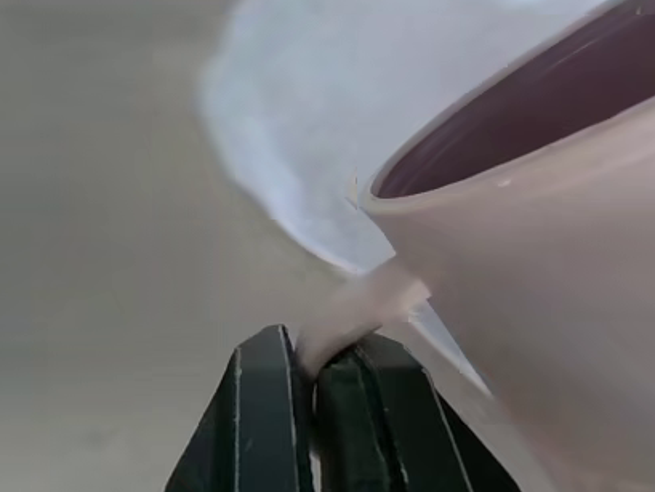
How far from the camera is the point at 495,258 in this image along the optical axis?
67 millimetres

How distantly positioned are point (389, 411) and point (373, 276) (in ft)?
0.06

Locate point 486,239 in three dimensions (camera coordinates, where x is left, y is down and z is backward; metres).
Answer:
(-0.016, -0.001, -0.066)

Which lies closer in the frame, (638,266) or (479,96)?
(638,266)

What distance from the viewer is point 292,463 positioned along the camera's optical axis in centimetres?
6.1

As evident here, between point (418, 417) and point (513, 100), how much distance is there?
0.07 m

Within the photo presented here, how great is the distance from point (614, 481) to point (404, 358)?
3.1 cm

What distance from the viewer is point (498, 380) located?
0.08 m

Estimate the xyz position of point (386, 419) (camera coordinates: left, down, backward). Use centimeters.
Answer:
(-0.6, 1.9, -6.8)

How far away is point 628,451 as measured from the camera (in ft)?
0.25

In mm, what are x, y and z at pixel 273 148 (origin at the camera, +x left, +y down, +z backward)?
(22, -38, -246)

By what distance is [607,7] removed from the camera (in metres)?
0.12

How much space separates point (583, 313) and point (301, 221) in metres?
0.17

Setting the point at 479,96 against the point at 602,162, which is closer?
the point at 602,162

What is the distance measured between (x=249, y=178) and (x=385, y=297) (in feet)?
0.54

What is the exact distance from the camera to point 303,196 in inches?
9.31

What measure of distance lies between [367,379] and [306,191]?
16.6 centimetres

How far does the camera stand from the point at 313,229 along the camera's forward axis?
22.8 cm

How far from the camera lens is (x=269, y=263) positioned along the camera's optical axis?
0.21 meters

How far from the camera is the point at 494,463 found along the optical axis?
6.7cm
